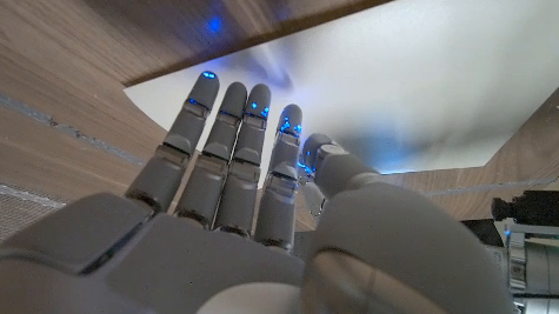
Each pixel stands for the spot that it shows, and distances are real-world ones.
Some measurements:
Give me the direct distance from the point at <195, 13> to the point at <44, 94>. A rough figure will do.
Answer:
16 cm
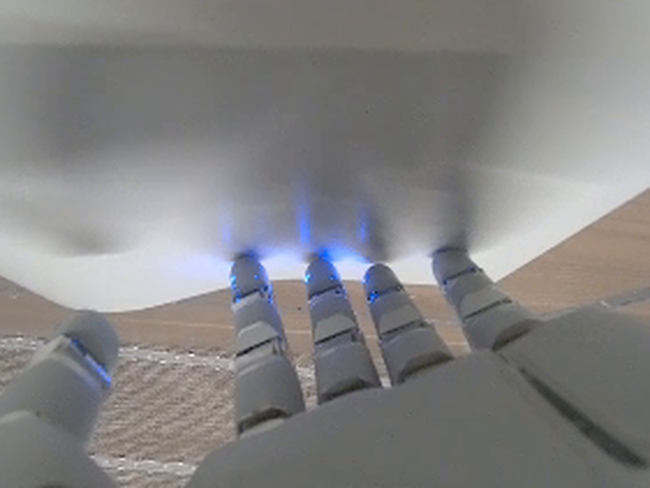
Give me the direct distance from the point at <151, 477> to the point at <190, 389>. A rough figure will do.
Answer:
9 cm
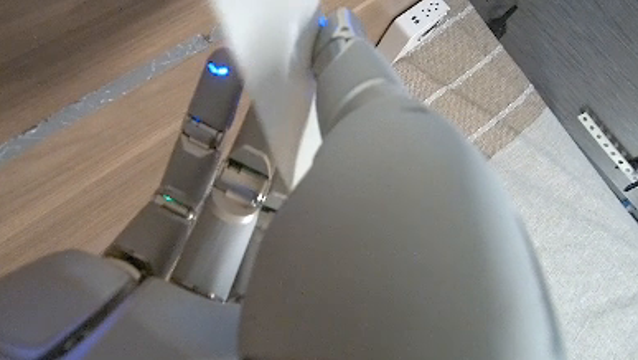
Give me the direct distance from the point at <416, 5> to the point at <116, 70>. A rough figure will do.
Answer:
63 cm
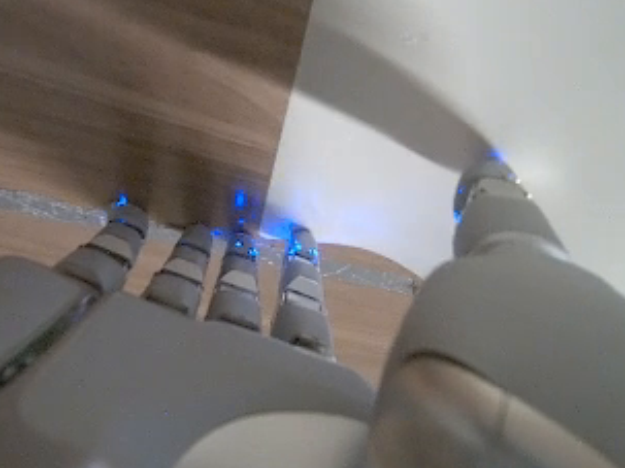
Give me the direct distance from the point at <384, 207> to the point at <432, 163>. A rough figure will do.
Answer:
2 cm
